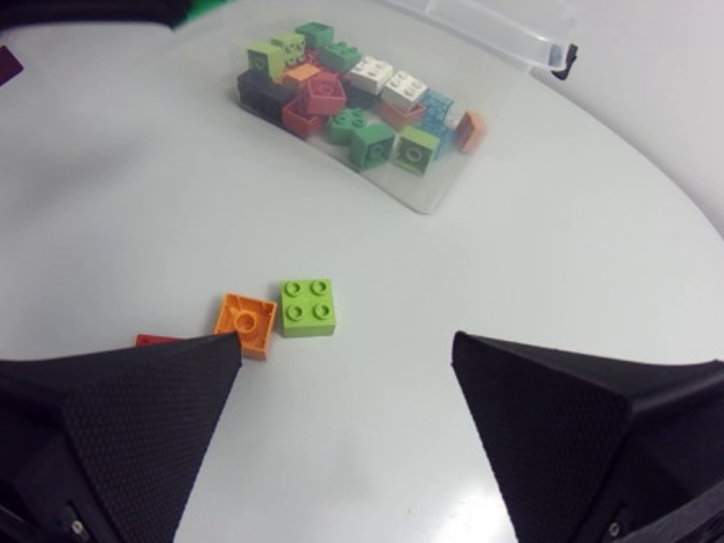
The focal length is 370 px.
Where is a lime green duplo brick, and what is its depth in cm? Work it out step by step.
Pixel: (306, 299)
Endpoints: (305, 281), (308, 335)
Apparent size = sqrt((308 - 305)**2 + (335 - 281)**2) = 54 px
Actual size ~ 3.3 cm
Distance = focal length * actual size / apparent size = 370 * 3.3 / 54 = 22.6 cm
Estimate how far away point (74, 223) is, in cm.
24.4
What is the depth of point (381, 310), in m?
0.248
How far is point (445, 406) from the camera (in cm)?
21.6
